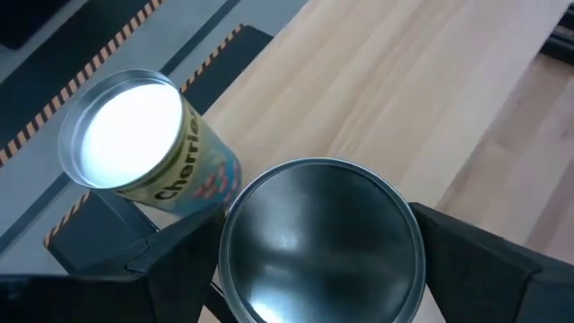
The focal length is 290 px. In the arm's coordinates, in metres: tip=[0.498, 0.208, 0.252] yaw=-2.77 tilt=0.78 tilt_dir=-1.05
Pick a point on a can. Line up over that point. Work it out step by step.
Can: pixel (320, 241)
Where the gripper would land: (316, 214)
Gap right in the image ~ 0.002 m
Gap up in the image ~ -0.011 m
Image right, in the arm's axes = (cos(yaw), sin(yaw)) = (cos(-2.77), sin(-2.77)) = (-0.932, -0.363)
Image up, in the arm's axes = (-sin(yaw), cos(yaw)) = (0.363, -0.932)
Move = gap right * image right + gap up * image up = 0.002 * (-0.932, -0.363) + (-0.011) * (0.363, -0.932) = (-0.006, 0.010) m
New position = tip + move = (0.498, 0.208) + (-0.006, 0.010) = (0.492, 0.218) m
Length of the move = sqrt((-0.006)**2 + 0.010**2) = 0.012 m
Lined up before the move (within 0.02 m)? 0.012 < 0.02, so yes
